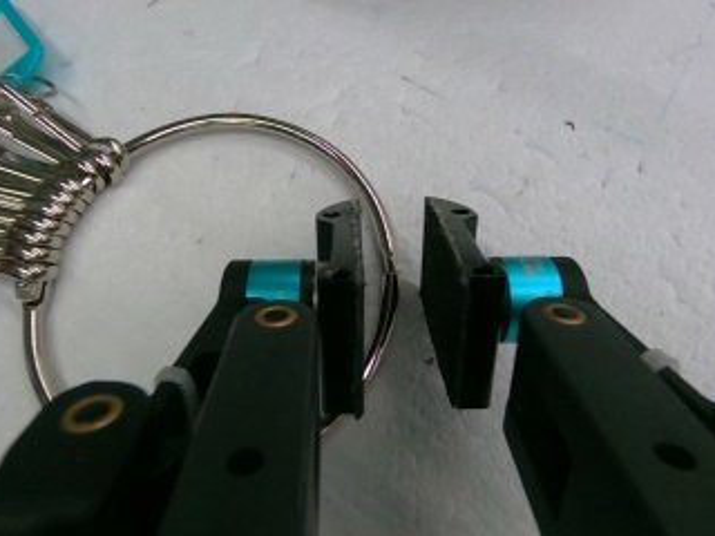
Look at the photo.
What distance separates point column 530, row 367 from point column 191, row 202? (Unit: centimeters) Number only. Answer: 8.9
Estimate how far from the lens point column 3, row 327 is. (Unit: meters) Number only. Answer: 0.109
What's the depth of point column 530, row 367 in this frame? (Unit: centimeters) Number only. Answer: 6.8
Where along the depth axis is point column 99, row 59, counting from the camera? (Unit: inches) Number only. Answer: 5.5
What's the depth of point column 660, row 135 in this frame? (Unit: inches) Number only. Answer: 4.9
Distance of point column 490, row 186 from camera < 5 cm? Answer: No.
